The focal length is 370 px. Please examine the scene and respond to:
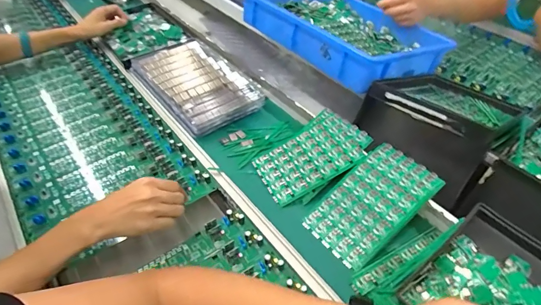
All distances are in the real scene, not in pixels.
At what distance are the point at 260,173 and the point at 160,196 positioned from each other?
0.179m

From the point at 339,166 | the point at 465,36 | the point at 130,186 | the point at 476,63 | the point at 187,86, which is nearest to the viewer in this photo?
the point at 130,186

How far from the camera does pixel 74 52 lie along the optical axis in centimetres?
94.3

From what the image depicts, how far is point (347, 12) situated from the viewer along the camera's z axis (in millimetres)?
958

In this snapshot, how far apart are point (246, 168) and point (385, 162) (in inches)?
8.99

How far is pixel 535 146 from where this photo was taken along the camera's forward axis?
0.638 metres

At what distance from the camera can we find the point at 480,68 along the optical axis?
2.815 feet

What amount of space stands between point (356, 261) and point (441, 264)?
106mm

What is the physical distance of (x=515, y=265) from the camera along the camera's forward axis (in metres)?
0.455

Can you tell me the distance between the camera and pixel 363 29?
913mm

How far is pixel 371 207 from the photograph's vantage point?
542 millimetres

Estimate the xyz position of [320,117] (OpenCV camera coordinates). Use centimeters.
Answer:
(9.0, -6.2, 66.5)

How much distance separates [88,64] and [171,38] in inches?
8.26

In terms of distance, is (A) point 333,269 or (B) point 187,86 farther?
(B) point 187,86

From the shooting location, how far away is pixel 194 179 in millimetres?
630

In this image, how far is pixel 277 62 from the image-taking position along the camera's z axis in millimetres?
1019

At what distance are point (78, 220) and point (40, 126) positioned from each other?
1.225ft

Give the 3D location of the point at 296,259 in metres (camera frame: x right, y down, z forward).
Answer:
(0.037, 0.152, 0.524)

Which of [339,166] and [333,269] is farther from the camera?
[339,166]

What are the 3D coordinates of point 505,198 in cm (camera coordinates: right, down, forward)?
(35.9, 7.0, 56.7)

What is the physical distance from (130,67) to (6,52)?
0.330 m

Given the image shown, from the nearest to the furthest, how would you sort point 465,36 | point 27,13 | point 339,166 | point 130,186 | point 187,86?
point 130,186, point 339,166, point 187,86, point 465,36, point 27,13
